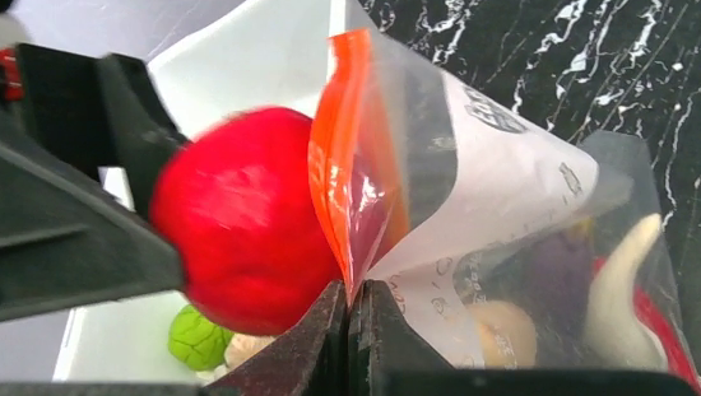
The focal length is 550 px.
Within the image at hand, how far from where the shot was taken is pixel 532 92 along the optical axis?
0.481 m

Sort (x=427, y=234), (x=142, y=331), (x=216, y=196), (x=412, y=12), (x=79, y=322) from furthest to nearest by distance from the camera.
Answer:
(x=412, y=12)
(x=142, y=331)
(x=79, y=322)
(x=216, y=196)
(x=427, y=234)

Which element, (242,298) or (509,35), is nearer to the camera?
(242,298)

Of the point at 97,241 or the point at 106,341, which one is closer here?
the point at 97,241

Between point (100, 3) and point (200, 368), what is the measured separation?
414 mm

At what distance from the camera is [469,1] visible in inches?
22.85

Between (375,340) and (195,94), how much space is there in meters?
0.610

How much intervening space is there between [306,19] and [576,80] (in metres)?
0.269

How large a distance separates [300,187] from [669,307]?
0.282 metres

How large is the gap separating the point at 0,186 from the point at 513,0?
491 millimetres

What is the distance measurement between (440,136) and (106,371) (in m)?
0.471

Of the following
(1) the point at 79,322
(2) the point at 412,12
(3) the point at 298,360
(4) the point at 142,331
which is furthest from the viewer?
(2) the point at 412,12

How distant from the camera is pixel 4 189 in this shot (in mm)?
179

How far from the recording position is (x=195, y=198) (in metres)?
0.161

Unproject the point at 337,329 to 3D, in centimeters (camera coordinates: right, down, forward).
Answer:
(-0.3, 2.7, 11.3)

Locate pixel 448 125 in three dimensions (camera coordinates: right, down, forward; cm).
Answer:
(2.7, -2.0, 15.0)

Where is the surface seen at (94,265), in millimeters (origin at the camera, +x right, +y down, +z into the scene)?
(-77, 21, 171)

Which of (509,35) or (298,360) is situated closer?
(298,360)

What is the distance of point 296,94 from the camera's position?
26.12 inches

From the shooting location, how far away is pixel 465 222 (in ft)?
0.462

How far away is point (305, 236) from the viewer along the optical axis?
159 mm

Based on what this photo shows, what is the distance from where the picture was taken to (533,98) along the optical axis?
47.6 centimetres

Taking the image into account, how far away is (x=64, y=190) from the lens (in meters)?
0.172
